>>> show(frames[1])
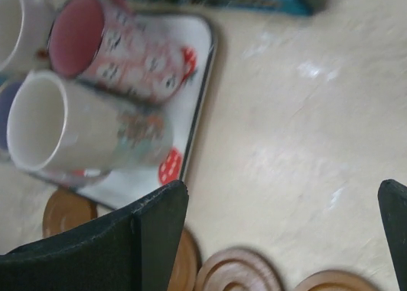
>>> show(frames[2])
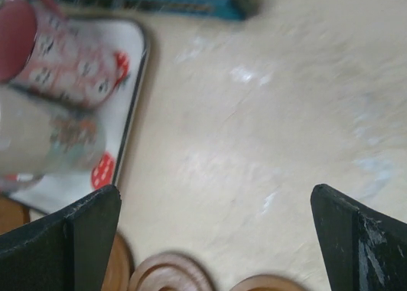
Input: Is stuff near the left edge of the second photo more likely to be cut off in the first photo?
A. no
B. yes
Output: A.
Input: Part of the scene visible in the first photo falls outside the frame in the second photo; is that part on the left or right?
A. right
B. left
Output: B.
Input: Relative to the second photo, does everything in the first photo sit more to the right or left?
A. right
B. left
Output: A.
